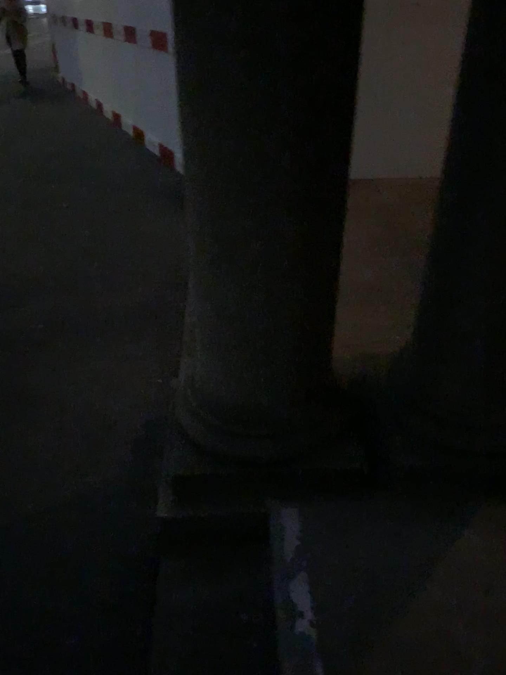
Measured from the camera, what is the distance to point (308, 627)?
132 cm

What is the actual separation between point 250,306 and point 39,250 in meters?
2.73

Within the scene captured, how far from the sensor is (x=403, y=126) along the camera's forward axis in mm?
3895

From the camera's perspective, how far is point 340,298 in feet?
8.65

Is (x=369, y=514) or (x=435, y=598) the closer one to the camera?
(x=435, y=598)

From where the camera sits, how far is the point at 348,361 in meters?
2.06

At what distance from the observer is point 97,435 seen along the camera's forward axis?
7.06 ft

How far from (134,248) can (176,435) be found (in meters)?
2.23

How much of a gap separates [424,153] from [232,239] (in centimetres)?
313

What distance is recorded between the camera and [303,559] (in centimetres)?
148

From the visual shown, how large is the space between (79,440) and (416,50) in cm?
323

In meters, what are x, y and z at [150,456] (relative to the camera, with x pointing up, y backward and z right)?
(-0.46, -2.04, -0.37)

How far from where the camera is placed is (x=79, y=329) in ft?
9.30

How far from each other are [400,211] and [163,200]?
1993 mm

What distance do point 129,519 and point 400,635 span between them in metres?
0.90

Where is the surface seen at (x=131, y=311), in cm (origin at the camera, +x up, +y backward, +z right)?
(10, -298, -64)

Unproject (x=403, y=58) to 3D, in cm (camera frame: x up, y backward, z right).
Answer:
(178, -366, 99)

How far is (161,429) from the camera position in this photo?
2152 mm

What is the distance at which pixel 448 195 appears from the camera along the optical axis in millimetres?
1407
